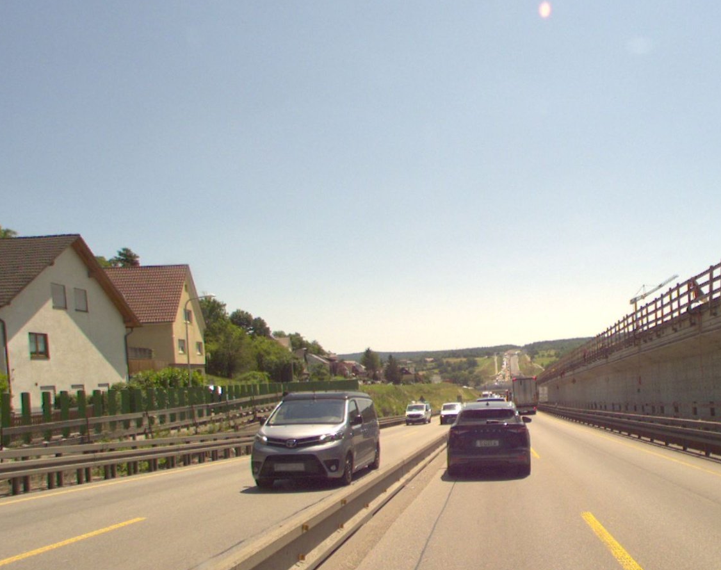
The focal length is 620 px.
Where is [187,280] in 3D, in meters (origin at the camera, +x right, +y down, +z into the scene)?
(-14.54, 0.13, 60.41)

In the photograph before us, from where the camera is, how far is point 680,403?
909 inches

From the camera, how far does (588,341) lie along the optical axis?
4948cm

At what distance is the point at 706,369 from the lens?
940 inches

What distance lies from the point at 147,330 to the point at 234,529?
49.9m

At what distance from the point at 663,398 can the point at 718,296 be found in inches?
473

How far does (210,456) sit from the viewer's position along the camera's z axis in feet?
77.0

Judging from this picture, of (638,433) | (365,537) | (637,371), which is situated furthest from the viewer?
(637,371)

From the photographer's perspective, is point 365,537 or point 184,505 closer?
point 365,537

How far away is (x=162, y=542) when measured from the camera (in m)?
7.66

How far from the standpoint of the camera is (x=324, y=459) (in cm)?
1285

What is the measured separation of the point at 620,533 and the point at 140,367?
4375 centimetres

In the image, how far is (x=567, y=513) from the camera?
7723mm

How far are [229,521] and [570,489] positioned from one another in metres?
5.48

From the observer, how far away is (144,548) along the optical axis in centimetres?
737

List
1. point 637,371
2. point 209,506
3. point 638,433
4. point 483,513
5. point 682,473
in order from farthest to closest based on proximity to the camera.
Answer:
point 637,371 → point 638,433 → point 682,473 → point 209,506 → point 483,513

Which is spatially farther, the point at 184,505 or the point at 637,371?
the point at 637,371

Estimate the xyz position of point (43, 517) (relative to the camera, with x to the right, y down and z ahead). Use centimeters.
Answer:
(-471, 358, 1021)

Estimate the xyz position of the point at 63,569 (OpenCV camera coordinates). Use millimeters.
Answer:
(-2885, 2818, 6510)

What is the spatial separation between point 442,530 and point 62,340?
3538 centimetres

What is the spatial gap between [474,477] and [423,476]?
1262mm

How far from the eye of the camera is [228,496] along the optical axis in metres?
11.6

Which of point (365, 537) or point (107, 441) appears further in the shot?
point (107, 441)
